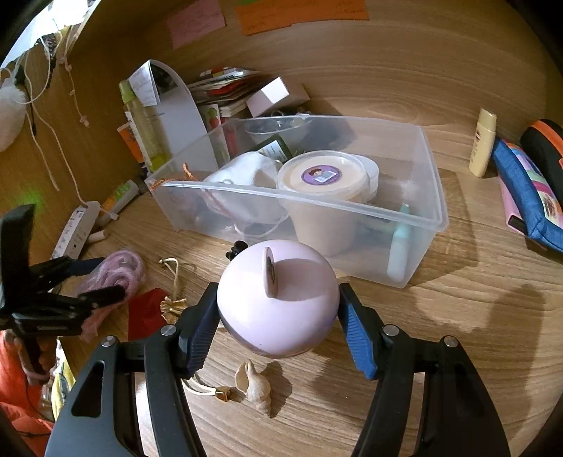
Would you say the lilac ball at pixel column 278, row 299 is wider than 0.02 metres? (Y/N)
Y
Range to the lilac ball at pixel column 278, row 299?
0.088 metres.
